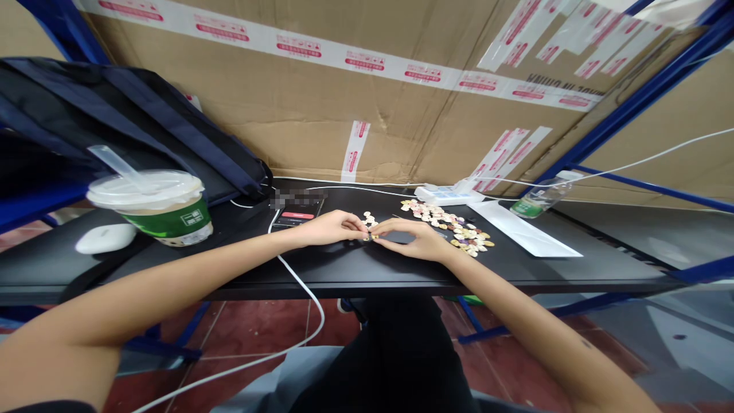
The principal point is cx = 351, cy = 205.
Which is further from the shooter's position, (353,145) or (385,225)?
(353,145)

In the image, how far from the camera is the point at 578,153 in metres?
0.54

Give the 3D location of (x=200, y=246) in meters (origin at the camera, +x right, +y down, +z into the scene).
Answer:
(-0.254, 0.092, 0.305)

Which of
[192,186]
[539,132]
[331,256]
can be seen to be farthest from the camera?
[539,132]

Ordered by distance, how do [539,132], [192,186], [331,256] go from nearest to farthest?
[192,186]
[331,256]
[539,132]

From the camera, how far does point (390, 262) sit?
12.30 inches

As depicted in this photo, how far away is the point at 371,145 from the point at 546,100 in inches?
16.89

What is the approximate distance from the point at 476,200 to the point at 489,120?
281mm

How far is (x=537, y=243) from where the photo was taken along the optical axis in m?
0.40

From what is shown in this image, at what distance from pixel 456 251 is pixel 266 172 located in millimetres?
474

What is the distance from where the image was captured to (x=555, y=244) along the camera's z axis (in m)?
0.41

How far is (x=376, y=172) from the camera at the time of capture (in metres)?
0.56

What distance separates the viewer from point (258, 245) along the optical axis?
22.2cm

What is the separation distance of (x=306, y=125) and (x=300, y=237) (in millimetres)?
392

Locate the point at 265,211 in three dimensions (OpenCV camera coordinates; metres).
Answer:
(-0.184, 0.018, 0.388)

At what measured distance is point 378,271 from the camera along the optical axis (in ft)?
1.02

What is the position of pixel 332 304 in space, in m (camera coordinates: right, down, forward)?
(-0.098, 0.688, 0.954)

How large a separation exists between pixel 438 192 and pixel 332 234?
15.29 inches

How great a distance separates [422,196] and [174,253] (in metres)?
0.56

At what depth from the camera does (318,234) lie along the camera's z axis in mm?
251

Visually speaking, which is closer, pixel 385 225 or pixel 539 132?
pixel 385 225

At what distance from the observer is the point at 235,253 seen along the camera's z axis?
8.41 inches

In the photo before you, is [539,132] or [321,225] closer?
[321,225]
